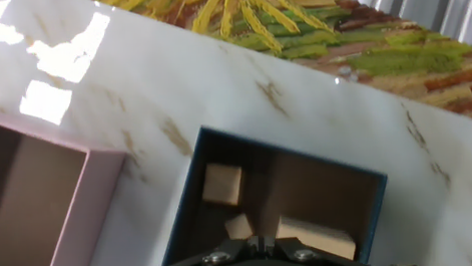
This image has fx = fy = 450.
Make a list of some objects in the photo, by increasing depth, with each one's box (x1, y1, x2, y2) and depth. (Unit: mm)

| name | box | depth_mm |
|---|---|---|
| wooden block | [277, 217, 356, 260] | 342 |
| wooden block | [202, 164, 242, 206] | 383 |
| wooden block | [225, 214, 254, 239] | 389 |

